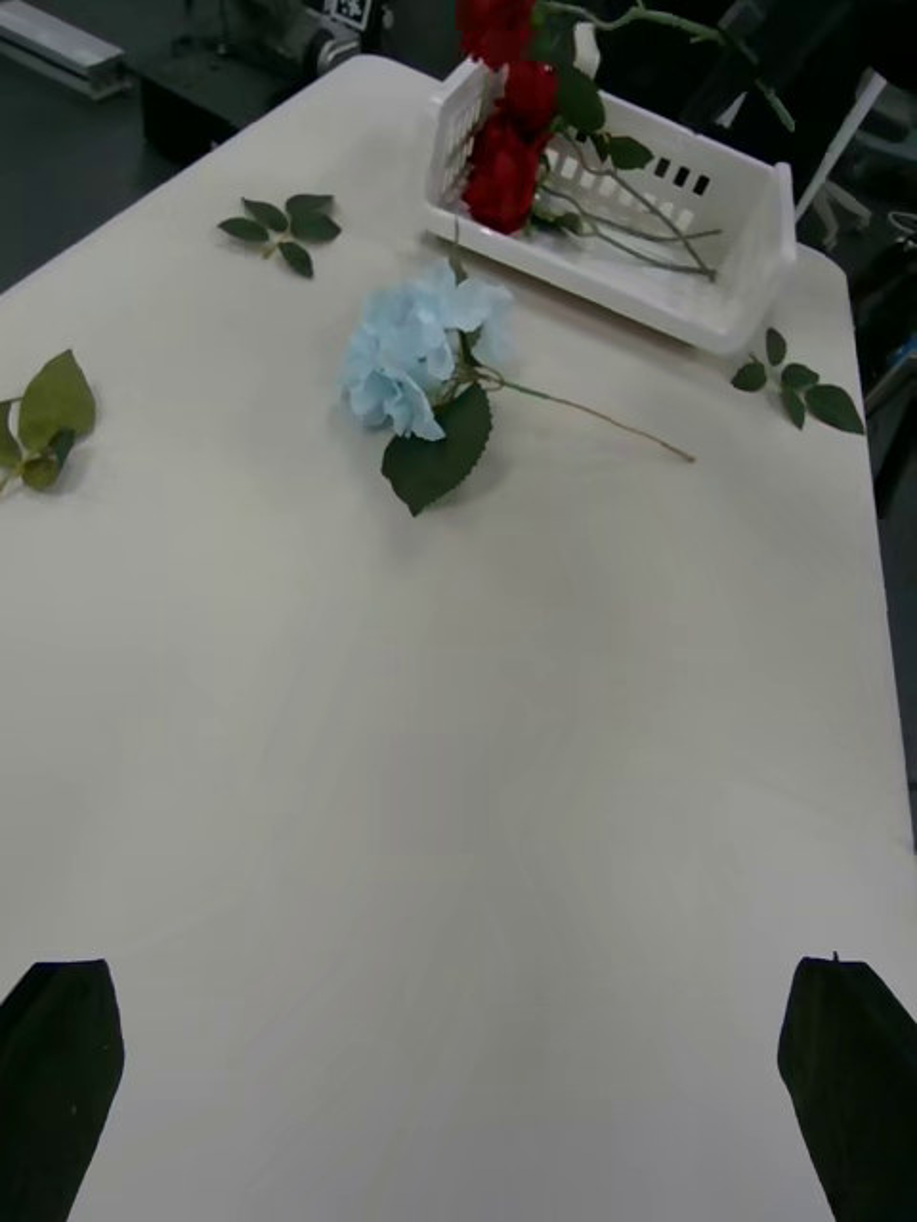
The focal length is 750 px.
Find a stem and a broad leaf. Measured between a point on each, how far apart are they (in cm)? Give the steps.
Stem: pixel (501, 379), depth ≈ 63.3 cm
Broad leaf: pixel (415, 472), depth ≈ 52.6 cm
Difference in the image plane ≈ 12.0 cm
Depth difference = 63.3 - 52.6 = 10.7 cm
Total distance = √(difference in the image plane² + depth difference²) = √(12.0² + 10.7²) = 16.1 cm
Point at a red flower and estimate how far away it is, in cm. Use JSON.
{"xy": [505, 176], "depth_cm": 75.1}
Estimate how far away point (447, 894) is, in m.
0.379
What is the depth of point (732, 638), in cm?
54.2
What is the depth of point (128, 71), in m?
2.325
